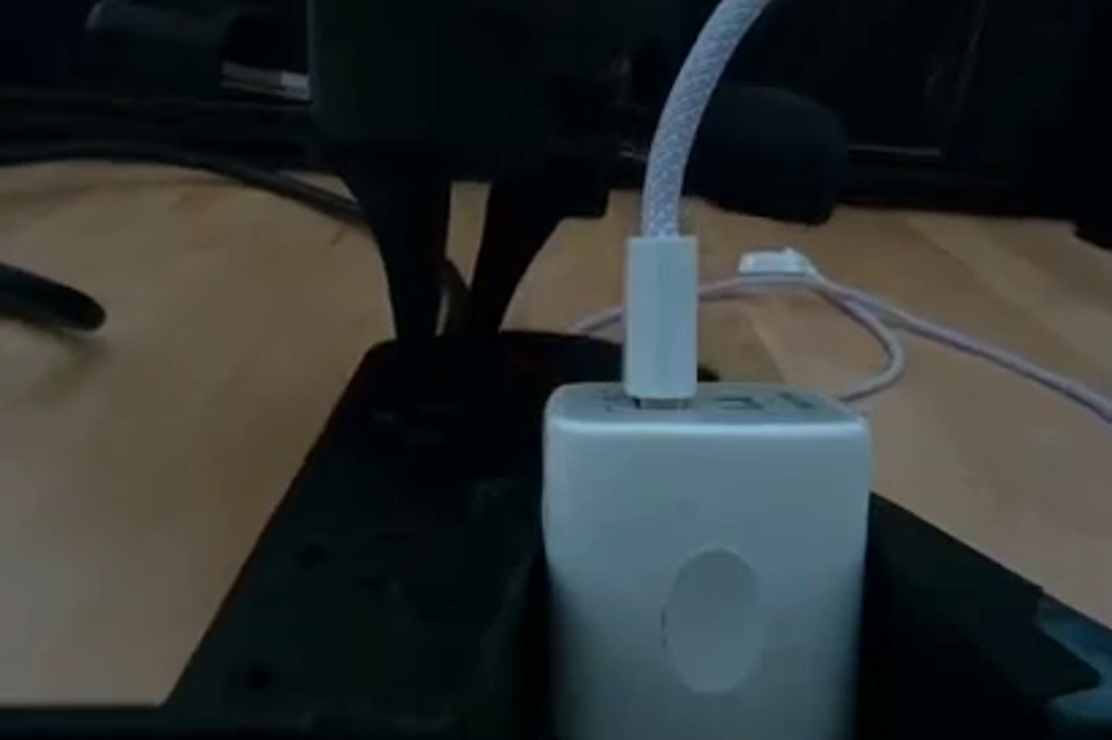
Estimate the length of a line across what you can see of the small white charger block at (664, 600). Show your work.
True span ~ 2.9 cm
Edge pixels: (551, 600), (861, 600)
Span in pixels = 861 - 551 = 310 px
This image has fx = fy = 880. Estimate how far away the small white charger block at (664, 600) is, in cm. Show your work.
Distance from the camera = focal length * true span / span in pixels = 880 * 2.9 / 310 = 8.2 cm
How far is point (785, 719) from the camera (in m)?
0.081
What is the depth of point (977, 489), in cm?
24.5
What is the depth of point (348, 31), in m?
0.166
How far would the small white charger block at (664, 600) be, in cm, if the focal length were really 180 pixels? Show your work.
Distance from the camera = focal length * true span / span in pixels = 180 * 2.9 / 310 = 1.7 cm
